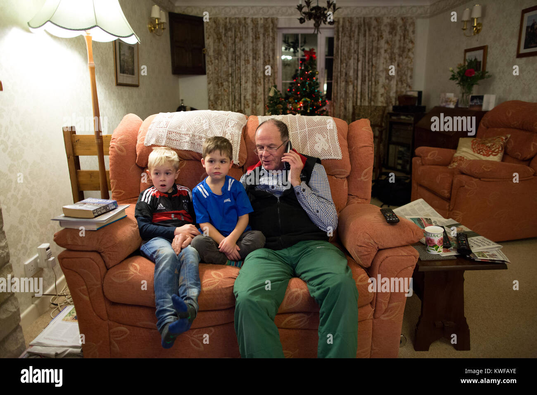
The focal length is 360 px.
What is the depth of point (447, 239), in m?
1.674
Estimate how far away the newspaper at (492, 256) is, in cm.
155.9
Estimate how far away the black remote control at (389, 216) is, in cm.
152.6
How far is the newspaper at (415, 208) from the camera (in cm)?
208.6
